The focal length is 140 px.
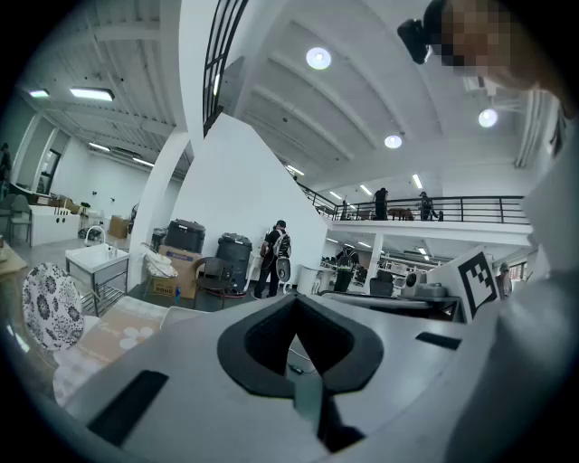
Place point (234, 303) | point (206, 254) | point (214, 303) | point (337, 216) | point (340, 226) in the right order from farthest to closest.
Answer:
point (337, 216)
point (340, 226)
point (206, 254)
point (234, 303)
point (214, 303)

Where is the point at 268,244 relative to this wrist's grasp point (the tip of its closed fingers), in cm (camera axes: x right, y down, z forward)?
(-44.1, 22.2, 236.4)

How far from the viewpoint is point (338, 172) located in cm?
677.0

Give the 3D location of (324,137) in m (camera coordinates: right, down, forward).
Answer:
(1.347, -3.853, 4.950)

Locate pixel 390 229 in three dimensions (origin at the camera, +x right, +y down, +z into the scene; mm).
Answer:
(3276, -14, 3971)

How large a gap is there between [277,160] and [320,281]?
3423 mm

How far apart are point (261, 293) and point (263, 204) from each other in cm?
184.8

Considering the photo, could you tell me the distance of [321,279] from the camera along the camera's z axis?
3.684 m

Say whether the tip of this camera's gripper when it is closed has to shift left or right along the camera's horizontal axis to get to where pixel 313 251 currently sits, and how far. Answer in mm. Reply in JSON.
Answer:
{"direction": "right", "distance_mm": 618}

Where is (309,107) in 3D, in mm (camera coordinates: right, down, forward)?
(658, -4487, 3972)

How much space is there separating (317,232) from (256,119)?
5398 millimetres

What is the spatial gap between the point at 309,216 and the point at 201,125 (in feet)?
10.431

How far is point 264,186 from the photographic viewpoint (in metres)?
2.966

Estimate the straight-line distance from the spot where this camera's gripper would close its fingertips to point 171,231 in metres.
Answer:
2.217

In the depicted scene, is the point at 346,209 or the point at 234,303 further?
the point at 346,209

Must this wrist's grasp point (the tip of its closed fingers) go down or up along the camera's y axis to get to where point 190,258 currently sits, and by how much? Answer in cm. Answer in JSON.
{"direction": "down", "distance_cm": 33.2}

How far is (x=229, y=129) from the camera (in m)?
2.422

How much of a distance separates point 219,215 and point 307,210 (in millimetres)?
2198

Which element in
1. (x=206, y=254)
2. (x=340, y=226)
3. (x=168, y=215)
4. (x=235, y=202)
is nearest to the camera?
(x=206, y=254)

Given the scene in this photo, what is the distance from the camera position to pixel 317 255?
399.5 centimetres

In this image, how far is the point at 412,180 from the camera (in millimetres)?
4899

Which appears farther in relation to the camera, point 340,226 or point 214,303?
point 340,226

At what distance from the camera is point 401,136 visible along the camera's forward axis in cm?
351.5

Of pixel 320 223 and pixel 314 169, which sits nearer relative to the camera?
pixel 320 223

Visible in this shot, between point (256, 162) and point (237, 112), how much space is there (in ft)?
9.911

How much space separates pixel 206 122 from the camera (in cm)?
217.2

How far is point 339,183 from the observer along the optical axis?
6.905m
